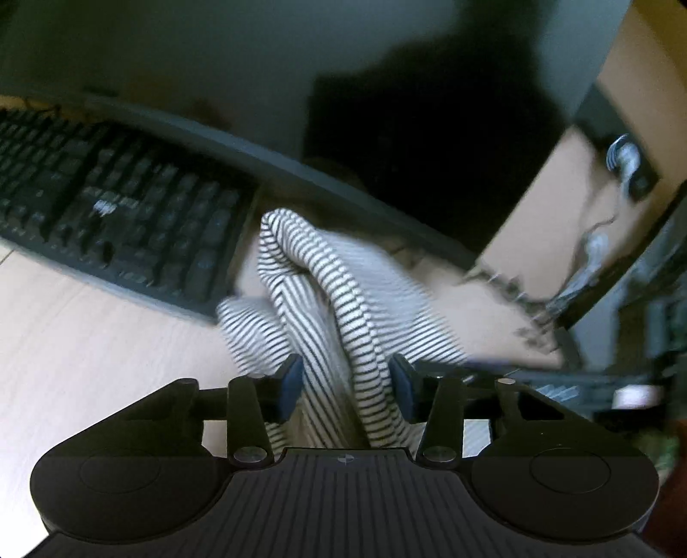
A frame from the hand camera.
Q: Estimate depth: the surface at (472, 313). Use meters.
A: 0.401 m
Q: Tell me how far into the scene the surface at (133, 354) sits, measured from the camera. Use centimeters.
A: 17.0 cm
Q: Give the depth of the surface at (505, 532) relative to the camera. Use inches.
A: 1.5 in
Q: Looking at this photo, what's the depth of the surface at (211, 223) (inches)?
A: 8.8 in
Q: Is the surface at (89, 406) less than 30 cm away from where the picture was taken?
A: yep
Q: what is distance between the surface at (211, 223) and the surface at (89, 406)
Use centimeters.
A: 15.4 cm
